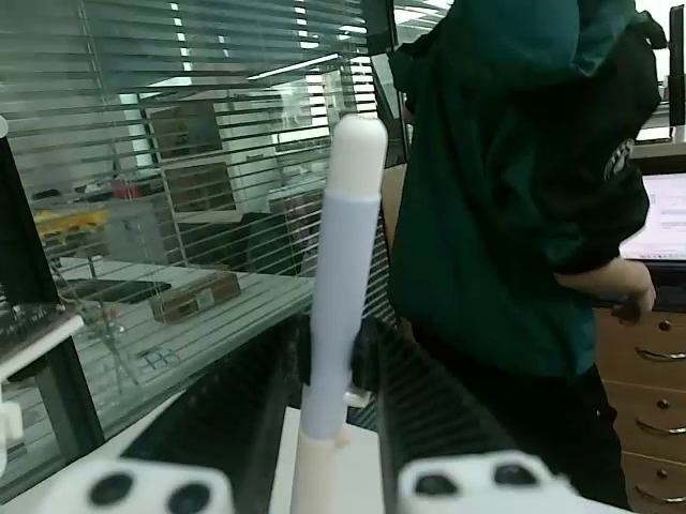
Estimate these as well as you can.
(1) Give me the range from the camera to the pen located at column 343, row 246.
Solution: It's 4.7 in away.
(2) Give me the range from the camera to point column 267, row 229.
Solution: It's 41.6 in away.
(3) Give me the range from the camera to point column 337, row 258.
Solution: It's 4.7 in away.
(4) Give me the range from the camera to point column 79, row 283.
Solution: It's 29.8 in away.
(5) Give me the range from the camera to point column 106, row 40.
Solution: It's 30.2 in away.
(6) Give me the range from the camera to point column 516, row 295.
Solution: It's 27.4 in away.
